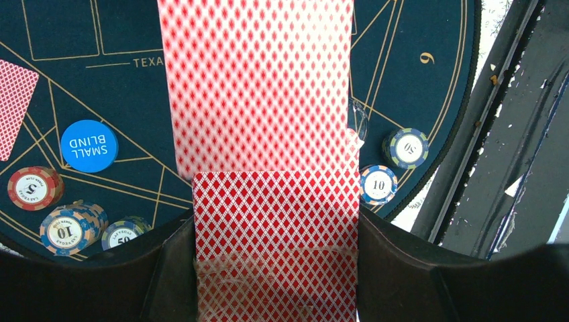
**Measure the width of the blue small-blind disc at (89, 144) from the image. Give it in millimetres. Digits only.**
51

